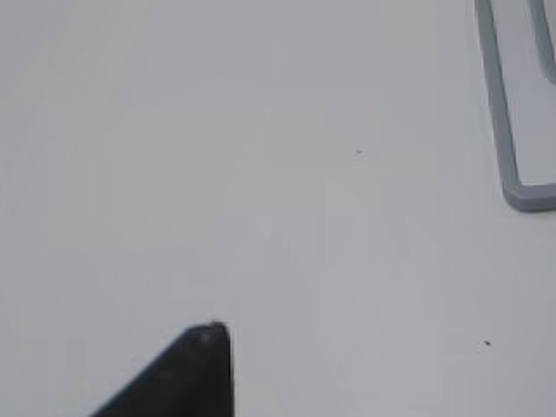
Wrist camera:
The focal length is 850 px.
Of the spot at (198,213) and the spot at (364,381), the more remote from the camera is the spot at (198,213).
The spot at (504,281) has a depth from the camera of 0.365 m.
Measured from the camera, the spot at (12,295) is 0.421 m away.
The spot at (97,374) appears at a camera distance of 0.391 m.
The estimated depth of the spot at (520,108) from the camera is 0.399 m.
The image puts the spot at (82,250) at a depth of 0.424 m.
